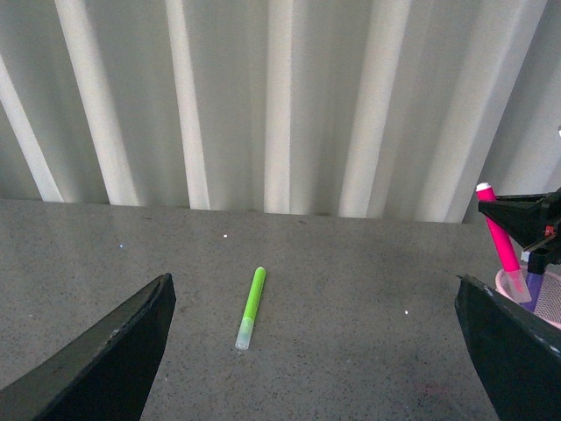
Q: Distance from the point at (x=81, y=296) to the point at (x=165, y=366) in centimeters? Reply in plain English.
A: Taking depth into account, the point at (x=165, y=366) and the point at (x=81, y=296) are 17.6 centimeters apart.
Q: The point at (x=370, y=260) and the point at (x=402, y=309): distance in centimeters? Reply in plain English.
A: The real-world distance between the point at (x=370, y=260) and the point at (x=402, y=309) is approximately 10.9 centimeters.
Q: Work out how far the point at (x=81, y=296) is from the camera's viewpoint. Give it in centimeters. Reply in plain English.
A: Relative to the camera, the point at (x=81, y=296) sits at a depth of 47.3 centimeters.
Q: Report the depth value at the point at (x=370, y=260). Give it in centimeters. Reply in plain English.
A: In camera coordinates, the point at (x=370, y=260) has a depth of 57.0 centimeters.
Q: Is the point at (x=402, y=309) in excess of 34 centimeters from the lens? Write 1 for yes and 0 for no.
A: 1
